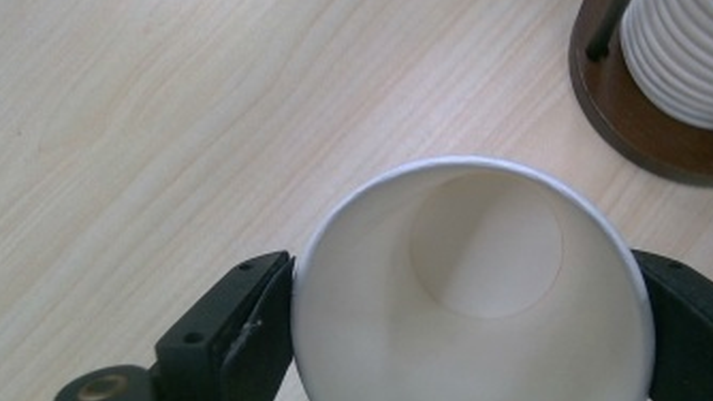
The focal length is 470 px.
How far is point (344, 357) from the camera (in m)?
0.096
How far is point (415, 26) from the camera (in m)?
0.196
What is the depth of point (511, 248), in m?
0.126
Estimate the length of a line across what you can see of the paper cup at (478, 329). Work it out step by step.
Physical size ~ 6.5 cm
Edges: (293, 329), (652, 329)
Size in pixels = 652 - 293 = 359 px
